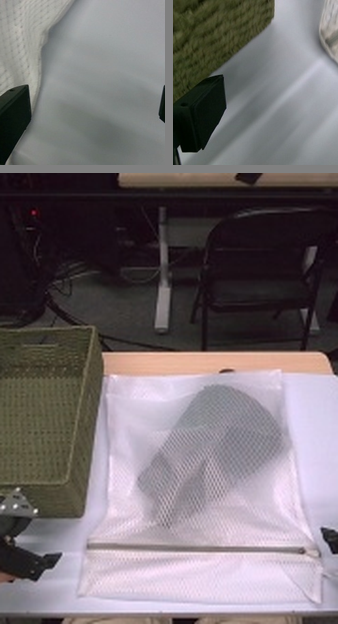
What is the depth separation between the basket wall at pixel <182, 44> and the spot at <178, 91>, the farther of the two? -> 3.2 centimeters
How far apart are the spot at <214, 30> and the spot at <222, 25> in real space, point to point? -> 0.7 centimeters
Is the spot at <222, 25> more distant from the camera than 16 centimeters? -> no
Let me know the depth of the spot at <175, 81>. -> 11.9 centimeters
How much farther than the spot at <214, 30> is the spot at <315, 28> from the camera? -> 4.1 centimeters
